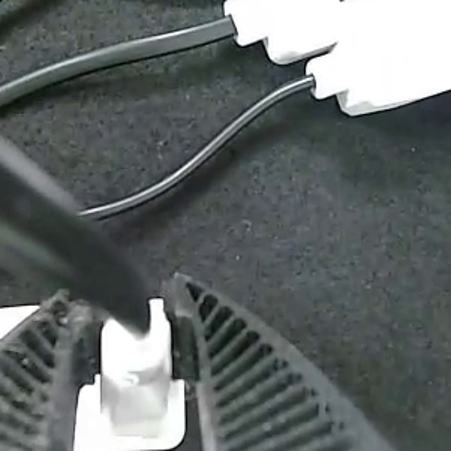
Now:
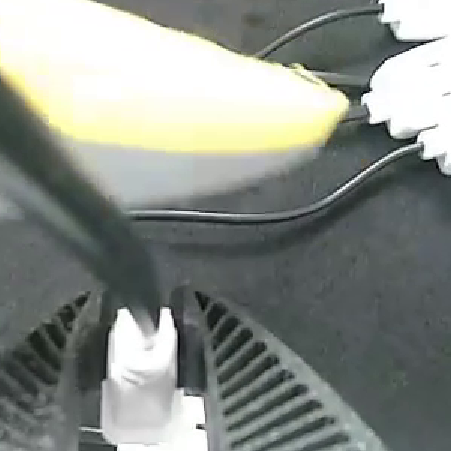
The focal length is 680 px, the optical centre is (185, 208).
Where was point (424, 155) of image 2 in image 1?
[318, 92]
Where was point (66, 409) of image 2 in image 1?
on the gripper
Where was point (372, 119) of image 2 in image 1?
[241, 38]
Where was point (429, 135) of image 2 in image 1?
[322, 65]
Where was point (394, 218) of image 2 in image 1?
[277, 188]
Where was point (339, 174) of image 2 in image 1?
[196, 126]
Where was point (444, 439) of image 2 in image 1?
out of view
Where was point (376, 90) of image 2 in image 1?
out of view
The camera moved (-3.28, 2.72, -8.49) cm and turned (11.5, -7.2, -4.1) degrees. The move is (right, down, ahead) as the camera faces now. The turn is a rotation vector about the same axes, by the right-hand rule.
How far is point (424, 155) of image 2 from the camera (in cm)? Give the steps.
In image 1: (318, 92)
Lens distortion: small
Without the rotation = (318, 92) rotated by (-11.5, 7.2, 4.1) degrees = (411, 241)
Disparity in y = 241 - 155 = 86 px
Pixels from centre = 241 - 208 = 33 px
Depth = (focal length * move down - pixels from centre * move ahead) / disparity = (680 * 2.72 - 33 * (-8.49)) / 86 = (1849.6 - (-280.17)) / 86 = 2129.77 / 86 = 24.8 cm
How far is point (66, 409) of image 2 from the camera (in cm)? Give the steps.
In image 1: it moves with the camera, so can't triangulate
Depth ≈ 9.7 cm
